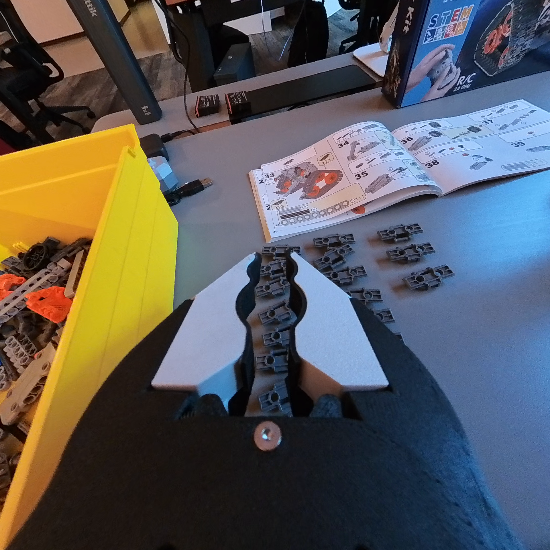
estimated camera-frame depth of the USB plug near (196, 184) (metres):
0.294
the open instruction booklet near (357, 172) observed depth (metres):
0.246
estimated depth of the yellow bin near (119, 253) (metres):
0.139
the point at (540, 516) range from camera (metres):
0.116
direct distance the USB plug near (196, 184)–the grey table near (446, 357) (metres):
0.309
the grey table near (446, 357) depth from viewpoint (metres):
0.159
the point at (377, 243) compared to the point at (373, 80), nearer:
point at (377, 243)
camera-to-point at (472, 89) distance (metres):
0.331
